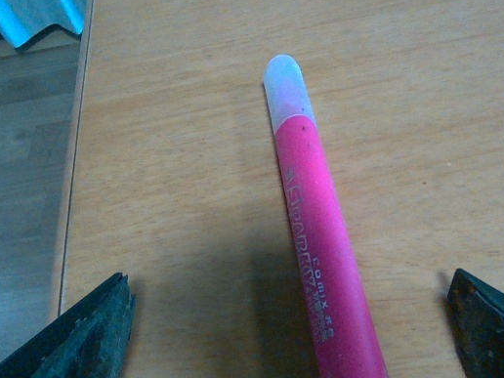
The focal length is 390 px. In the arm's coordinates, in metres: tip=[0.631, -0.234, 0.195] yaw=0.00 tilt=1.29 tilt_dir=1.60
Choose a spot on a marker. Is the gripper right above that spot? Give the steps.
Marker: pixel (325, 255)
Going straight down, the gripper lands at: (282, 314)
Gap right in the picture ≈ 0.012 m
Gap up in the picture ≈ 0.008 m
Picture right, in the arm's axes = (cos(yaw), sin(yaw)) = (cos(0.00), sin(0.00)) = (1.000, 0.000)
Picture up, in the arm's axes = (-sin(yaw), cos(yaw)) = (0.000, 1.000)
Move = gap right × picture right + gap up × picture up = 0.012 × (1.000, 0.000) + 0.008 × (0.000, 1.000) = (0.012, 0.008) m
New position = tip + move = (0.631, -0.234) + (0.012, 0.008) = (0.643, -0.226) m
Length of the move = √(0.012² + 0.008²) = 0.014 m
Lined up (within 0.02 m)? 0.014 < 0.02, so yes
